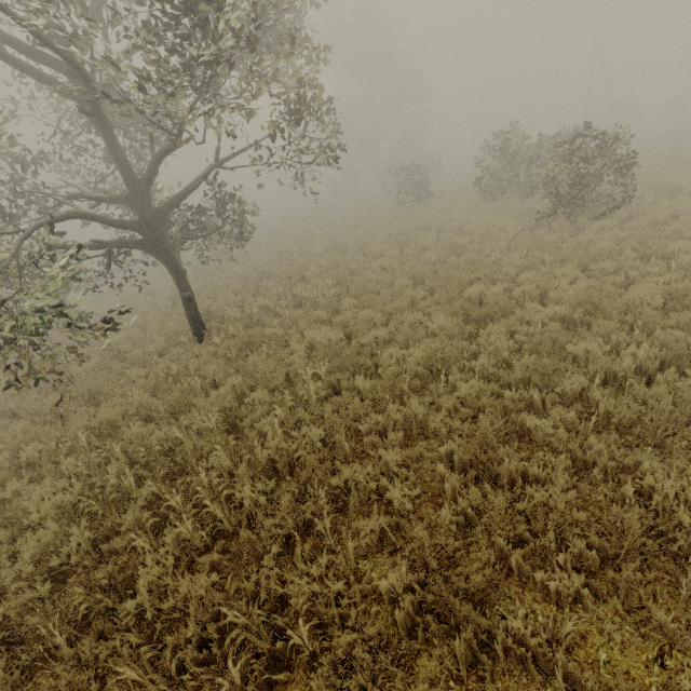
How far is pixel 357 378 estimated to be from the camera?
20.4 ft

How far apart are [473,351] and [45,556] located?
7018 mm

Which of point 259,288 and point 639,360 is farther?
point 259,288

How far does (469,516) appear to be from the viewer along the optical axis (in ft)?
12.5

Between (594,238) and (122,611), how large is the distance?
12.1m

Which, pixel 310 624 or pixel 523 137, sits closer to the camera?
pixel 310 624

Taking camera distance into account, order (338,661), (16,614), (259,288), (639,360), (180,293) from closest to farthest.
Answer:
1. (338,661)
2. (16,614)
3. (639,360)
4. (180,293)
5. (259,288)

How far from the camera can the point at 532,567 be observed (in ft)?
11.0

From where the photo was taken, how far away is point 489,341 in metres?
6.03

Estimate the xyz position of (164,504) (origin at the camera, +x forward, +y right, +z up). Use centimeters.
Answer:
(446, -234, -206)

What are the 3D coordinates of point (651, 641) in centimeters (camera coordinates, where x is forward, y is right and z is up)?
(270, 239, -232)

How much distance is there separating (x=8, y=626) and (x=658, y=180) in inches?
818

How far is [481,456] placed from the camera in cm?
403

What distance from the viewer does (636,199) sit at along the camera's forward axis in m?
12.8

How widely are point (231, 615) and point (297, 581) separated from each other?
2.11ft

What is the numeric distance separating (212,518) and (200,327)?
22.8 feet

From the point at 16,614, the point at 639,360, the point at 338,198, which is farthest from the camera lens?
the point at 338,198

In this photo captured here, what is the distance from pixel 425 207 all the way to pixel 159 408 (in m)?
19.6

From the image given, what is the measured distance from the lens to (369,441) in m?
5.13

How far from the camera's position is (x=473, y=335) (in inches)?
290

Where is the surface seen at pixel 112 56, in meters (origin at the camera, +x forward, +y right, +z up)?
(5.77, -3.89, 4.83)

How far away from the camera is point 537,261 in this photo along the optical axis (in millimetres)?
9492
